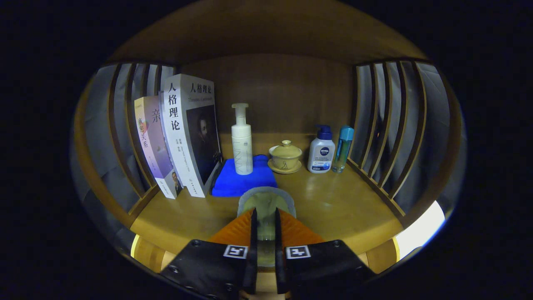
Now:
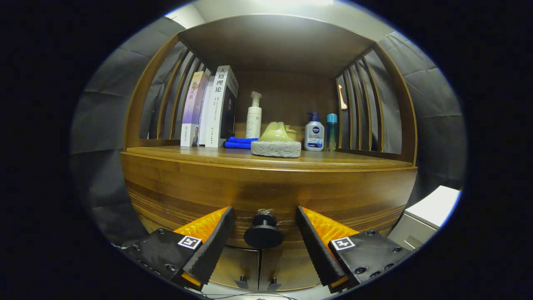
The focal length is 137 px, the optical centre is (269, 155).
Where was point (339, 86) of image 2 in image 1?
[362, 79]
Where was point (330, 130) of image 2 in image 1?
[341, 148]
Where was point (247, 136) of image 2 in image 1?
[237, 166]
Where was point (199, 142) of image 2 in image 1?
[183, 185]
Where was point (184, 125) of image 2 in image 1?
[157, 179]
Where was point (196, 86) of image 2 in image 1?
[144, 126]
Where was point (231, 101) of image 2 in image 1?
[205, 120]
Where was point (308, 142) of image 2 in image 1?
[313, 165]
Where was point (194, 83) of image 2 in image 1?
[140, 122]
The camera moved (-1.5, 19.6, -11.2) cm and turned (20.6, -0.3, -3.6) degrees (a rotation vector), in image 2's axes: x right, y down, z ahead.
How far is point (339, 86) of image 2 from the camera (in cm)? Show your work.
Same point in image 1: (362, 79)
Lens distortion: too large to triangulate
Depth ≈ 43.5 cm
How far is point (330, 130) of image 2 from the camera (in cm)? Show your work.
Same point in image 1: (341, 148)
Lens distortion: too large to triangulate
Depth ≈ 40.0 cm
